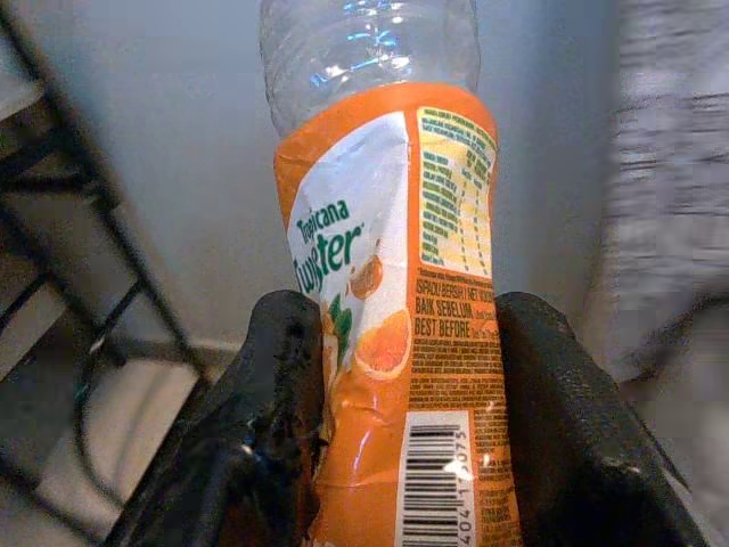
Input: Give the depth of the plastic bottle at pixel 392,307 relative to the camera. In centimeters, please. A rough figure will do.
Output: 7 cm
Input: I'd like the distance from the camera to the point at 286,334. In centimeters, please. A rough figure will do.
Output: 8 cm
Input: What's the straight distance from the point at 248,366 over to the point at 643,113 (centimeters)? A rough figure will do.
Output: 28 cm
